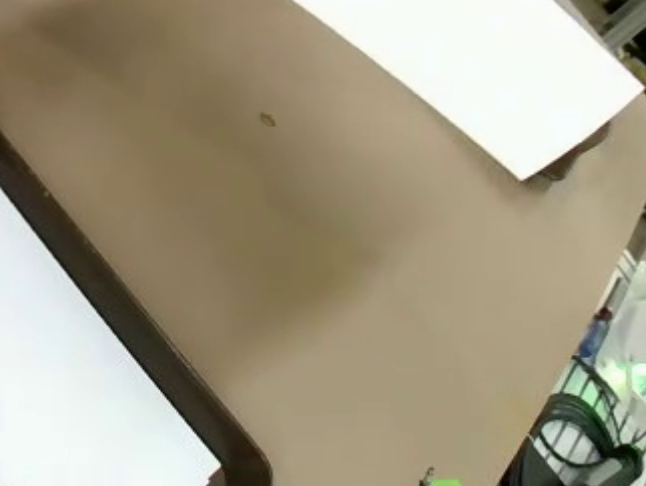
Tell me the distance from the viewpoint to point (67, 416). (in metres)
0.428
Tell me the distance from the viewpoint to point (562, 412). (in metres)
0.866
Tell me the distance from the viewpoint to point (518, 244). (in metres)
0.717
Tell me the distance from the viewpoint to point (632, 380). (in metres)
0.948
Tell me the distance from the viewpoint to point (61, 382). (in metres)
0.434
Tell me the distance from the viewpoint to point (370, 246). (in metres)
0.612
